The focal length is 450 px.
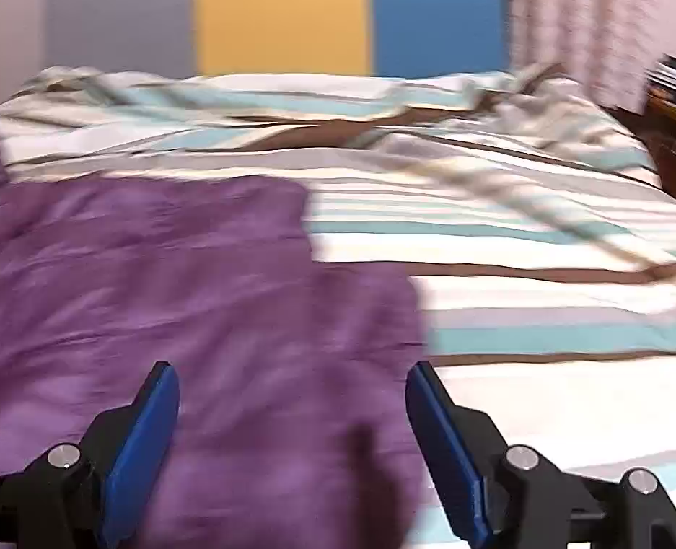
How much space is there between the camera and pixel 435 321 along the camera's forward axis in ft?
0.832

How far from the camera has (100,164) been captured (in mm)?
411

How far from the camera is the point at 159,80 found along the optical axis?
2.643ft

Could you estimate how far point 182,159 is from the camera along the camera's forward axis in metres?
0.423

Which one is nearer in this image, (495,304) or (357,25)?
(495,304)

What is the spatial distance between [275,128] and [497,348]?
373 mm

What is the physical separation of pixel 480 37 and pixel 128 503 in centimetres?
116.7

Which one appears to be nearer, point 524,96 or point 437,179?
point 437,179

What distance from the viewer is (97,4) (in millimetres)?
751

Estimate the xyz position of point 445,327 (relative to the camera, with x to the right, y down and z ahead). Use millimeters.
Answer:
(62, 30, 250)

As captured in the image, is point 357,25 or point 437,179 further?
point 357,25

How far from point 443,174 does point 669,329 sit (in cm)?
24.0

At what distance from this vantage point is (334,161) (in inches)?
16.53

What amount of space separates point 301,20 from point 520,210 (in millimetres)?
736

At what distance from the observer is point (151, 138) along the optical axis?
52.3cm

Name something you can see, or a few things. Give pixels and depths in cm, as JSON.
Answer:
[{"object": "headboard", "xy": [283, 2], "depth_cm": 83.4}]

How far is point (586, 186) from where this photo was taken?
0.430m

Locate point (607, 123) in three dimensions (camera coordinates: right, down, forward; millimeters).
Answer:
(544, -288, 729)
